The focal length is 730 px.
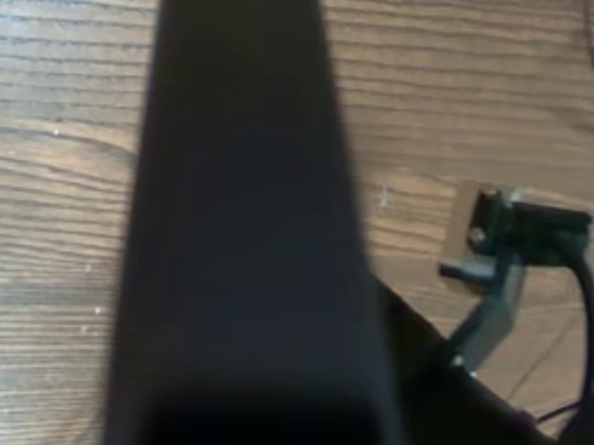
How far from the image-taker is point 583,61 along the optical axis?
1.549 ft

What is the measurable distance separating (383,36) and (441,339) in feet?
0.539

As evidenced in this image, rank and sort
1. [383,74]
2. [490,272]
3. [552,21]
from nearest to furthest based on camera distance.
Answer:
[490,272] < [383,74] < [552,21]

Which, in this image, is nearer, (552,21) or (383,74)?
(383,74)

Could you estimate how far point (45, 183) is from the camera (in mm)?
291

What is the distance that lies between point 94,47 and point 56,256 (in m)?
0.092

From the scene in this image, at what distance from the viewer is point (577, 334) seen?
585mm

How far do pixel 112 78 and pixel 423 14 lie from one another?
0.172 m

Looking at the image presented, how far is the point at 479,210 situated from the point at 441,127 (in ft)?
0.447

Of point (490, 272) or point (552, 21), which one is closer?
point (490, 272)

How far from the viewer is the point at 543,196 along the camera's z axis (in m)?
0.497

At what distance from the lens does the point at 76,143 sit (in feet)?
0.966

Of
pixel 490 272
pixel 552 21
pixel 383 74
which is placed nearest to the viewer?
pixel 490 272

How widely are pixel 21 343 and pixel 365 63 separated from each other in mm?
215

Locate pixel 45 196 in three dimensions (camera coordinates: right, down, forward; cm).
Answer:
(-10.6, -1.1, 29.3)

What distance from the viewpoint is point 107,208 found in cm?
31.3

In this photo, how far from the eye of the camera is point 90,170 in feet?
0.991

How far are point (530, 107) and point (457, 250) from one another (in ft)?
0.650

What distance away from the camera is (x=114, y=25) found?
28.7 centimetres

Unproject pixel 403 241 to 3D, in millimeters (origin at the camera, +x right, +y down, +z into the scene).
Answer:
(60, 11, 434)

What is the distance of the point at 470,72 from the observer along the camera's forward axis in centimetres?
41.7

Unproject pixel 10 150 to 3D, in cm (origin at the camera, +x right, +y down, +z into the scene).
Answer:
(-11.6, -2.9, 27.8)
